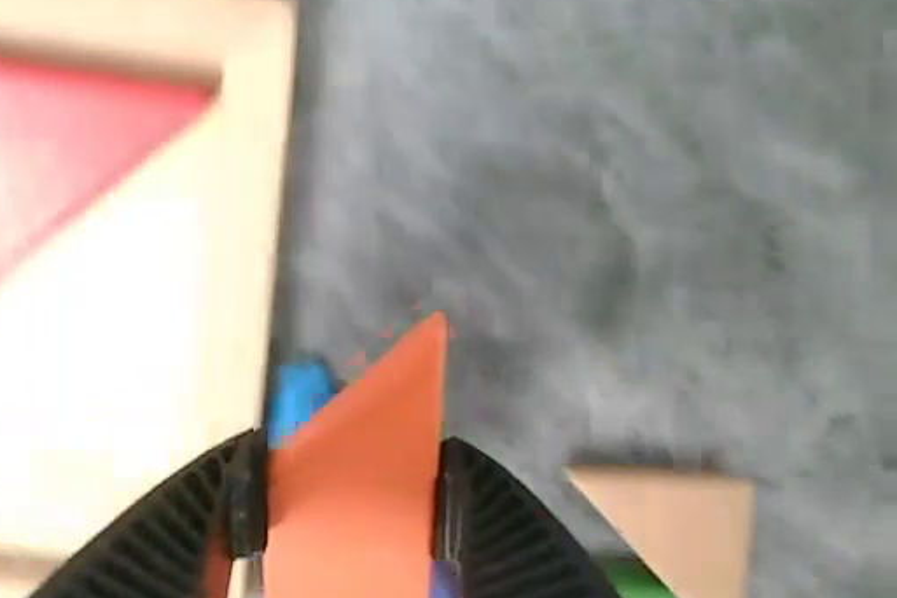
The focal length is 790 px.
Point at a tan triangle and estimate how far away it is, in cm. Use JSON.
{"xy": [679, 539], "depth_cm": 15.2}
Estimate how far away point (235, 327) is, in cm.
13.5
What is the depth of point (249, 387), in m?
0.14
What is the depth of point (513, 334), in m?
0.14
